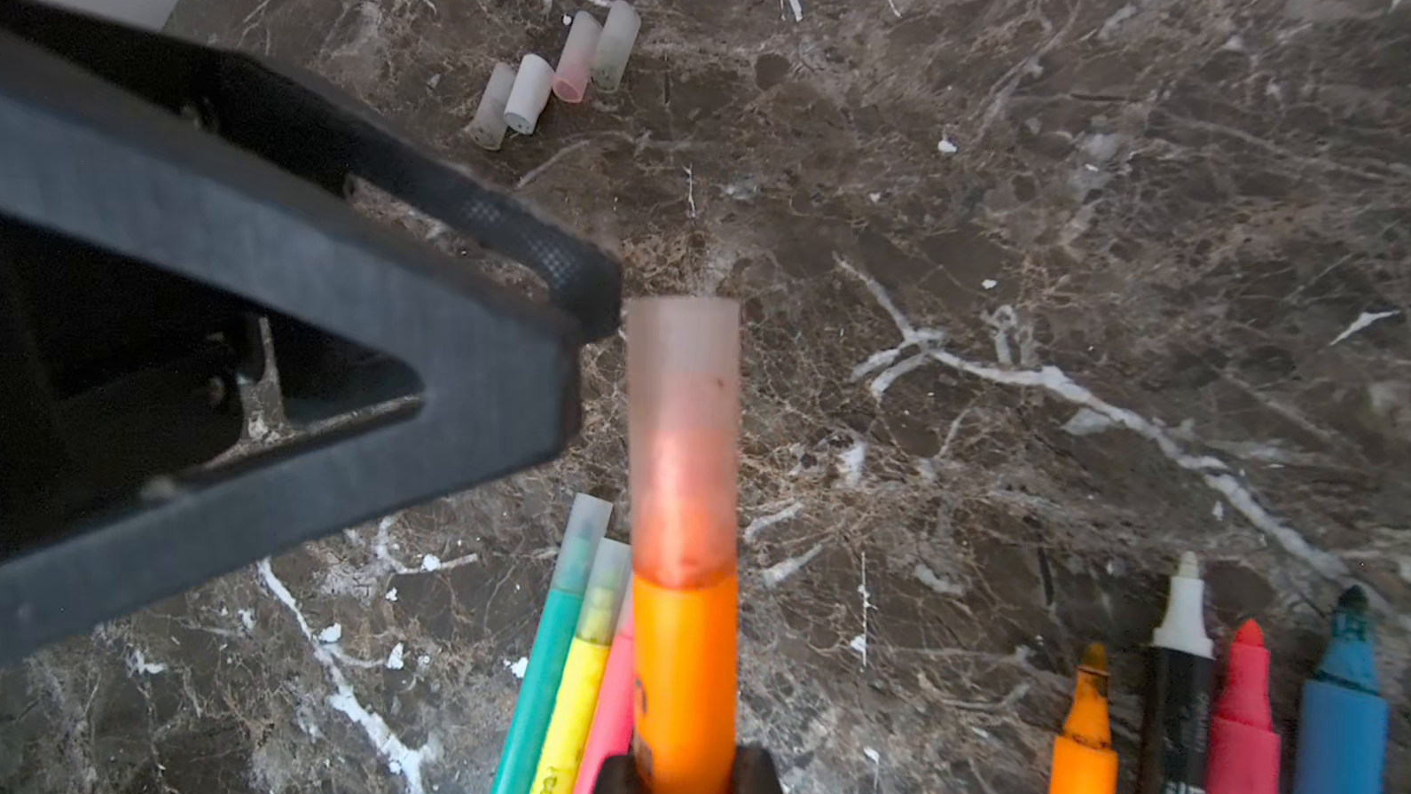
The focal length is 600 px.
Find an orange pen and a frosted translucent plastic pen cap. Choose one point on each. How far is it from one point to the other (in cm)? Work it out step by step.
Orange pen: pixel (680, 334), depth: about 7.3 cm
Frosted translucent plastic pen cap: pixel (621, 27), depth: about 28.3 cm
Difference in the image plane: about 17.6 cm
Depth difference = 28.3 - 7.3 = 21.0 cm
Straight-line distance = sqrt(difference in the image plane^2 + depth difference^2) = sqrt(17.6^2 + 21.0^2) = 27.4 cm
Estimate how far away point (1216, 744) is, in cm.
15.7
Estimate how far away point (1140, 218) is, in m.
0.203
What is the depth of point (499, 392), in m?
0.065
